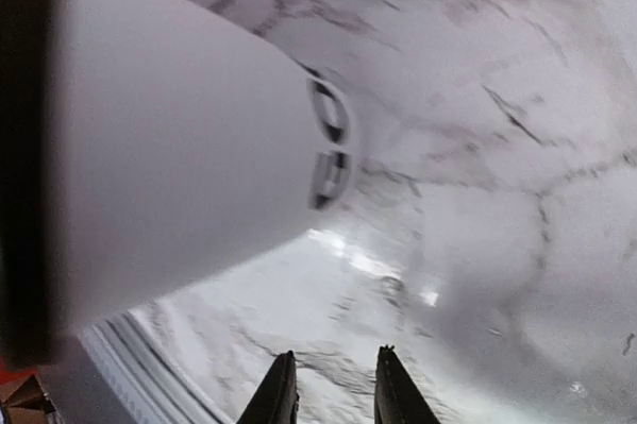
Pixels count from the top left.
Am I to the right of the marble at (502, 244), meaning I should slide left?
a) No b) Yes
a
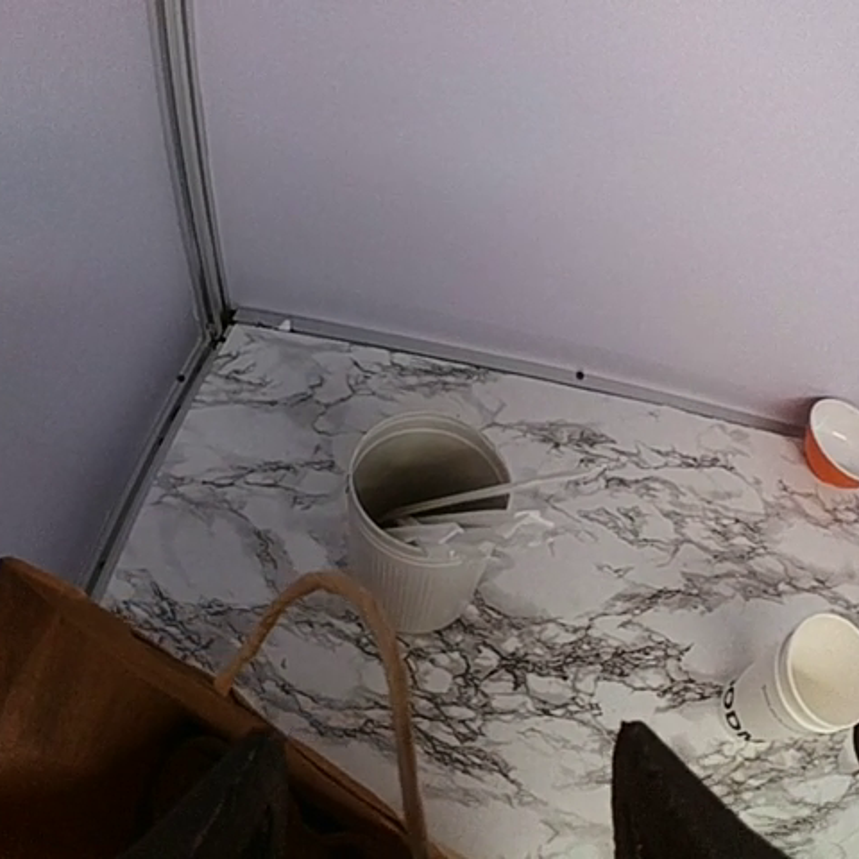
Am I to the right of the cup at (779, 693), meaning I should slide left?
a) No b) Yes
a
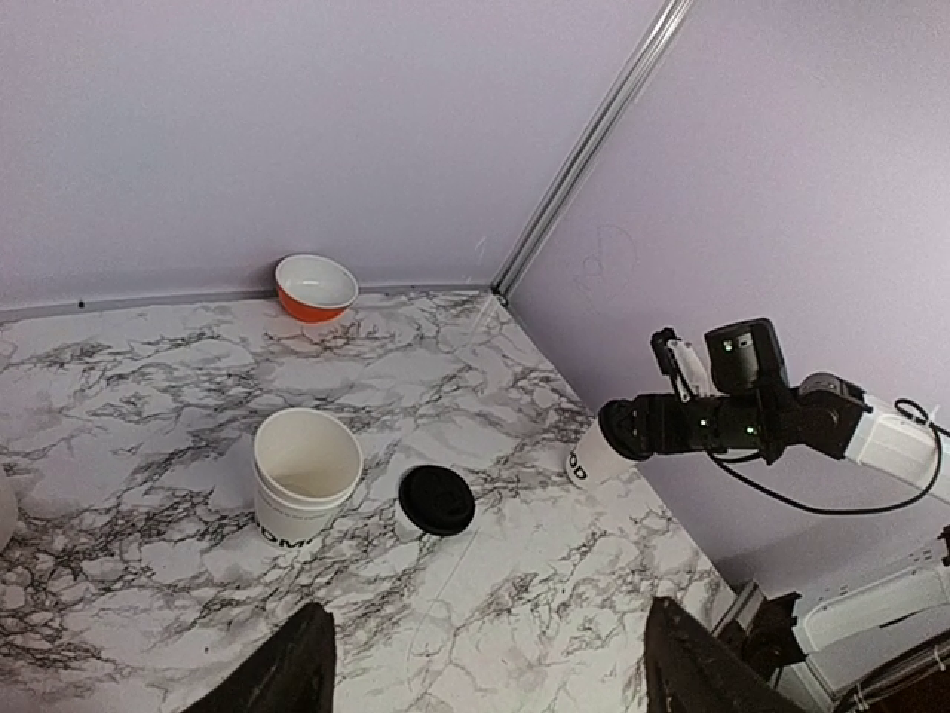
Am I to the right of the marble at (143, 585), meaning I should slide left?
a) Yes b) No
a
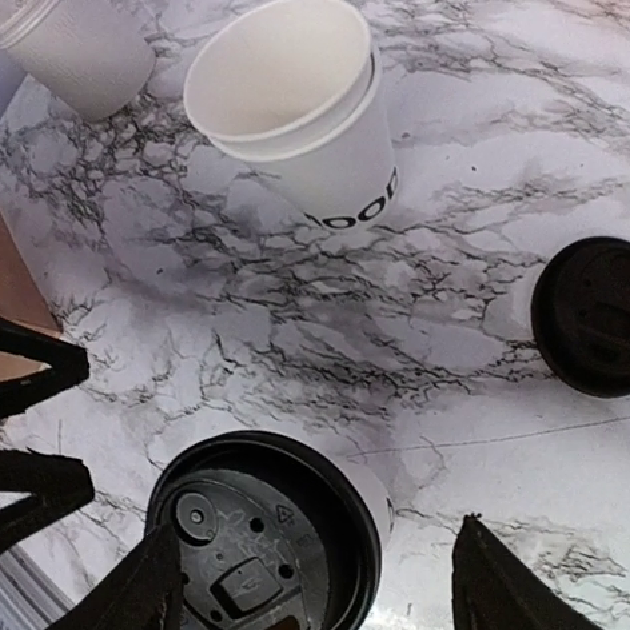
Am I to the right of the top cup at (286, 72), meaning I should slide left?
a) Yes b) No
a
